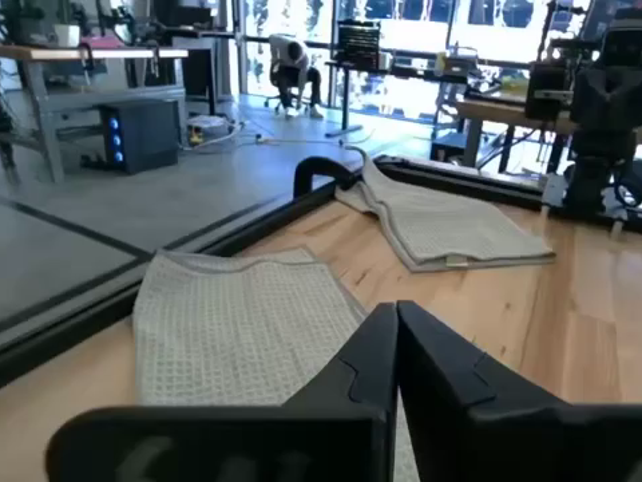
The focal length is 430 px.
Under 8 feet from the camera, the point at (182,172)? no
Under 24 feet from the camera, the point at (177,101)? yes
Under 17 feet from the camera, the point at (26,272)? yes
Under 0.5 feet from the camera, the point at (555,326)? no
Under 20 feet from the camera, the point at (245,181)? yes
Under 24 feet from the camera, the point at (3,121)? yes
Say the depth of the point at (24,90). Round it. 10 feet
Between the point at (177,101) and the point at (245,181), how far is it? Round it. 3 feet
